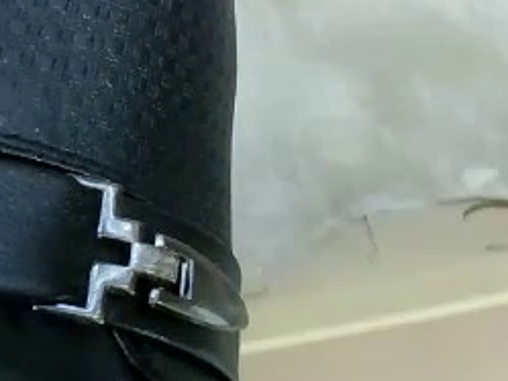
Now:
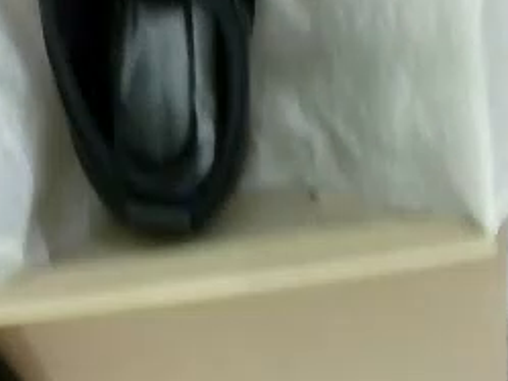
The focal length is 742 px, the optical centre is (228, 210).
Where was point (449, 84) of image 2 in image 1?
out of view
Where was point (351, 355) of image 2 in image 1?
[493, 363]
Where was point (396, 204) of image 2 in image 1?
out of view
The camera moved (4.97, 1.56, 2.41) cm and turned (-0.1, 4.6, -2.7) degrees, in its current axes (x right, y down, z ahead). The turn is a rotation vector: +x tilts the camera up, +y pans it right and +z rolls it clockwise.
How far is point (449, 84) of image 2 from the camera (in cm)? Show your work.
Same point in image 1: out of view, so can't triangulate
Depth by eye ~ 23.9 cm
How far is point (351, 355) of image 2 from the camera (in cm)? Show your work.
Same point in image 1: (493, 363)
Lens distortion: too large to triangulate
Depth by eye ~ 39.3 cm
